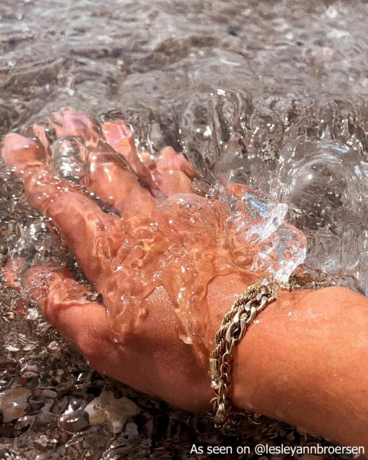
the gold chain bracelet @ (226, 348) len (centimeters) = 6.1
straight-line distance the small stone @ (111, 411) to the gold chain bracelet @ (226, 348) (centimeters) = 7.1
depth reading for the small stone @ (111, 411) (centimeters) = 34.3
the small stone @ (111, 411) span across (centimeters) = 2.4
